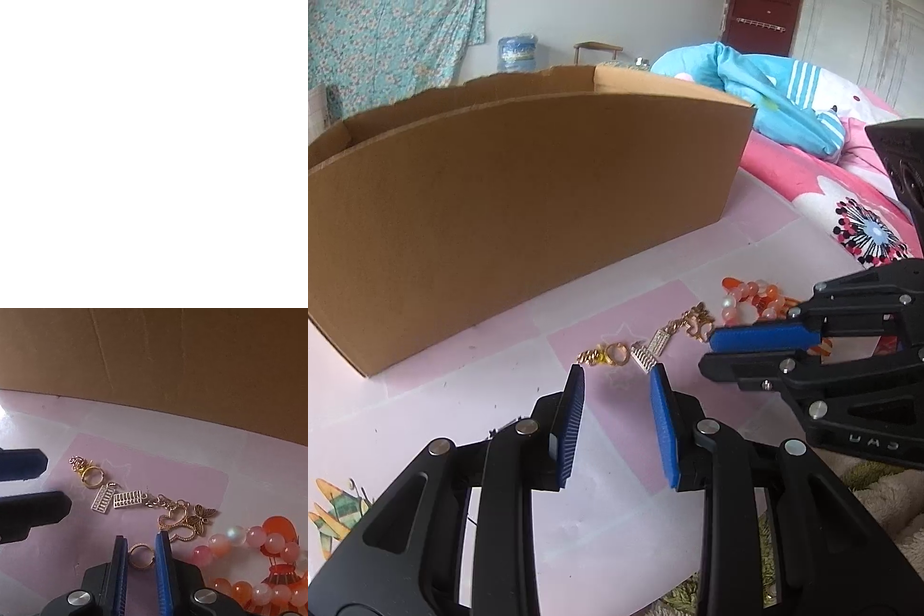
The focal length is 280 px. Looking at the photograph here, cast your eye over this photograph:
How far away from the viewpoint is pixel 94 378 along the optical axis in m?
0.18

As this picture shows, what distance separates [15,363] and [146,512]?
0.15 meters

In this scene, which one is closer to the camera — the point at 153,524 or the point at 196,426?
the point at 153,524

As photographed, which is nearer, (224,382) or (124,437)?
(224,382)

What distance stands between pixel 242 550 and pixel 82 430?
125mm

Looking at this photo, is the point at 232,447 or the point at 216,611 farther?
the point at 232,447

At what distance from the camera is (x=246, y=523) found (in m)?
0.14

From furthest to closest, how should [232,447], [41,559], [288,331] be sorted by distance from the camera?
[232,447] > [41,559] > [288,331]

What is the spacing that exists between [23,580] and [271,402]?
168mm

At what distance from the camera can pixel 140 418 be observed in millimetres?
187

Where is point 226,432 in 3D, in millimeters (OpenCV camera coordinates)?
(46, -19, 175)

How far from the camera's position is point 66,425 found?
189 mm

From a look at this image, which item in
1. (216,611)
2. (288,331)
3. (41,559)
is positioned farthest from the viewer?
(41,559)

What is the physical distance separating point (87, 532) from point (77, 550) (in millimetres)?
11

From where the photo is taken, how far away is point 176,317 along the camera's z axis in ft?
0.41

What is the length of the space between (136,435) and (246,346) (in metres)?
0.09

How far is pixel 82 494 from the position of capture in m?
0.16

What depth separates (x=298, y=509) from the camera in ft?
0.46

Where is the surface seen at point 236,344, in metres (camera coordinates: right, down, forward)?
(0.041, -0.058, 0.127)

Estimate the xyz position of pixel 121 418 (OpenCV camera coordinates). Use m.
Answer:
(-0.022, -0.030, 0.189)

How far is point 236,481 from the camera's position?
15.5 cm

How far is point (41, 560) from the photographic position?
13.5cm
